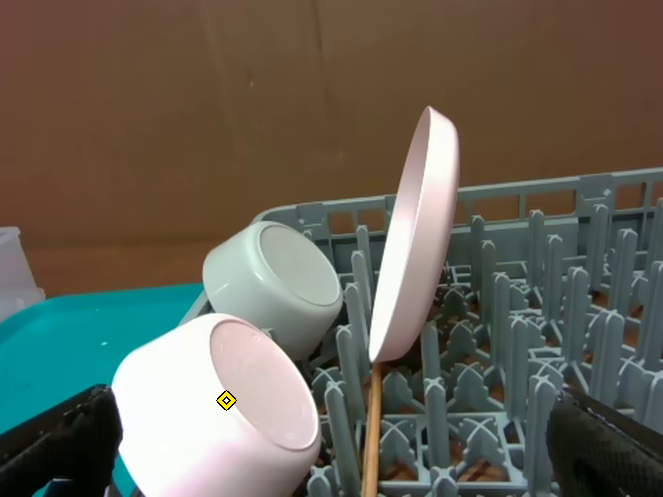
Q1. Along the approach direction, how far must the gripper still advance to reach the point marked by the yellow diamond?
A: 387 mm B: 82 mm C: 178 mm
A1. B: 82 mm

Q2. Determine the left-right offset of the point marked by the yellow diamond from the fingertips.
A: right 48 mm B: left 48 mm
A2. B: left 48 mm

